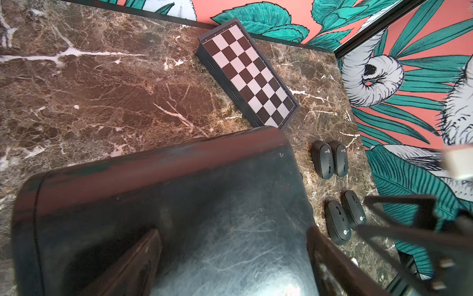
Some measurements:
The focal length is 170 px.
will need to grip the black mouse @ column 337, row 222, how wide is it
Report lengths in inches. approx. 2.2 in
